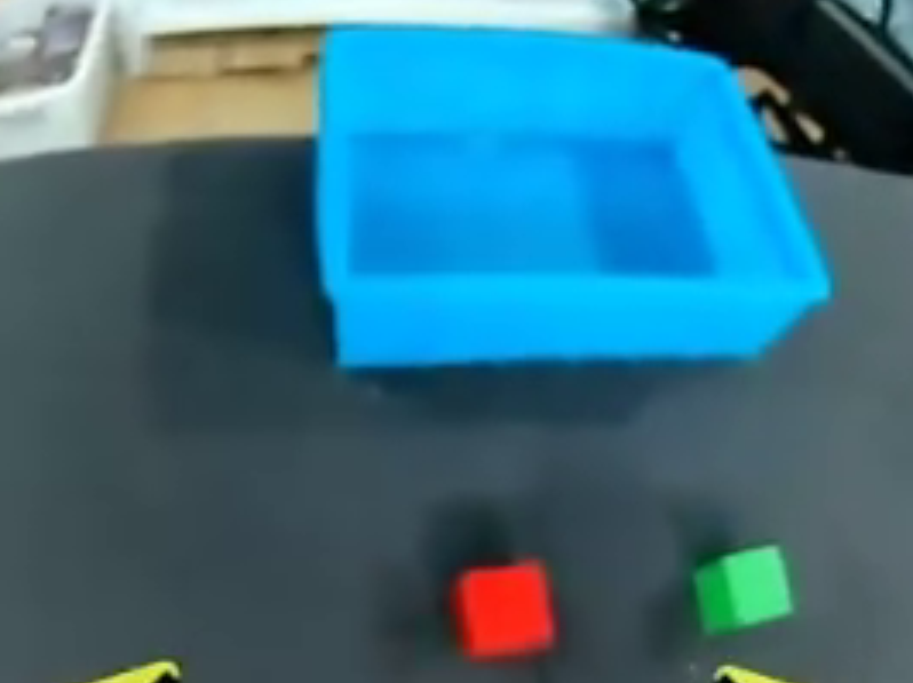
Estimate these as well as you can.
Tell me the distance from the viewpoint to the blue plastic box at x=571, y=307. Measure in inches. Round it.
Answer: 12 inches.
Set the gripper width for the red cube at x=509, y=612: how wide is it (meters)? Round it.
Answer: 0.04 meters.
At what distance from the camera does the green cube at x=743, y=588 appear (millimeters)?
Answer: 280 millimeters.
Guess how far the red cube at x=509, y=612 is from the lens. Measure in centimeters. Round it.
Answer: 26 centimeters.
